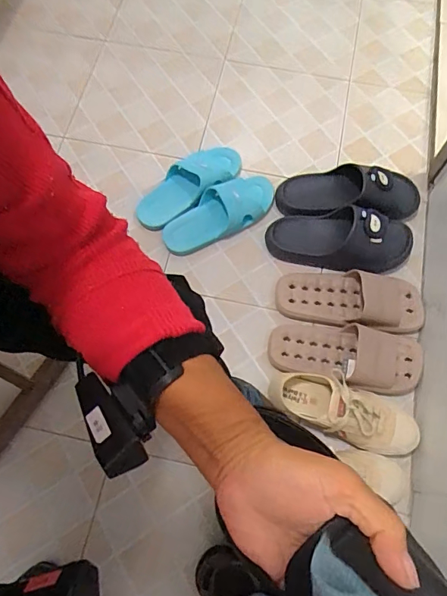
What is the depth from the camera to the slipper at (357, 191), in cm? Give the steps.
Edges: (276, 189), (419, 194)
Physical span across the line of sight ≈ 28.2 cm
Span in the image = √((419 - 276)² + (194 - 189)²) = 143 px
Focal length ≈ 450 px
Distance = focal length · physical span / span in the image = 450 · 28.2 / 143 = 88.7 cm
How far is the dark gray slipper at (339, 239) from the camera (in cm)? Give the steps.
Edges: (264, 234), (412, 242)
Physical span across the line of sight ≈ 28.1 cm
Span in the image = √((412 - 264)² + (242 - 234)²) = 148 px
Distance = focal length · physical span / span in the image = 450 · 28.1 / 148 = 85.4 cm
